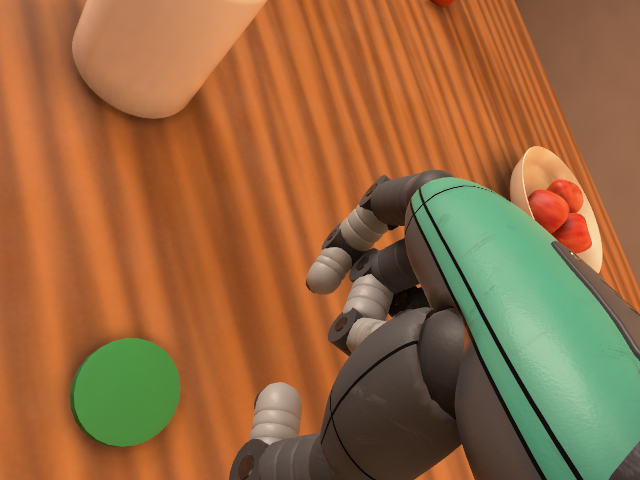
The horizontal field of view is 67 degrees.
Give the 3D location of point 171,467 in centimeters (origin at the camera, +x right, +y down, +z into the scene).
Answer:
(-10.0, 15.3, 32.7)

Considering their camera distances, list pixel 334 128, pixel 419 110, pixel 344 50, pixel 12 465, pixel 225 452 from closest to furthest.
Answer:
pixel 12 465
pixel 225 452
pixel 334 128
pixel 344 50
pixel 419 110

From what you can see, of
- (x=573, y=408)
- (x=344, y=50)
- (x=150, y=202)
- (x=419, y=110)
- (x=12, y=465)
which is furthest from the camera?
(x=419, y=110)

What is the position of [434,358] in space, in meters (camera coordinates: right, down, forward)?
(0.022, 0.023, 0.095)

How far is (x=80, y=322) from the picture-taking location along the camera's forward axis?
1.056ft

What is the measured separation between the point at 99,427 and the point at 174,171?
0.202 metres

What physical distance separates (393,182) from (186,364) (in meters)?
0.253

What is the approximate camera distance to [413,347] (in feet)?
0.320

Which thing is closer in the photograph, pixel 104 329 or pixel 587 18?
pixel 104 329

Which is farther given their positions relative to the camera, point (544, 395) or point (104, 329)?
point (104, 329)

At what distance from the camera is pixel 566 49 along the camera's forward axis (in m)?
2.315

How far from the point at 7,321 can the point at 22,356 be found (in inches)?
0.92

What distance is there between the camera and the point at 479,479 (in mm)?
81

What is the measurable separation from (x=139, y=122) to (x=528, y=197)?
0.581 metres

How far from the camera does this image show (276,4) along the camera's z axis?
1.837 ft

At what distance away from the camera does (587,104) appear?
2276mm

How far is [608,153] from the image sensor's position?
2236 mm

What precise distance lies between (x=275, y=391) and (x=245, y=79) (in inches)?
15.65

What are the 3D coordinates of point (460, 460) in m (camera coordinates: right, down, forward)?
(0.144, 0.226, 0.498)

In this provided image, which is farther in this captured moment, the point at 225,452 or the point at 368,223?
the point at 225,452

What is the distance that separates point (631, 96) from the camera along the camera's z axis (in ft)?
7.032

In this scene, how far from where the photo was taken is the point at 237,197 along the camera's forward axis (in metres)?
0.435

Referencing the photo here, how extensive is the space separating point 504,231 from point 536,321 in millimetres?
28
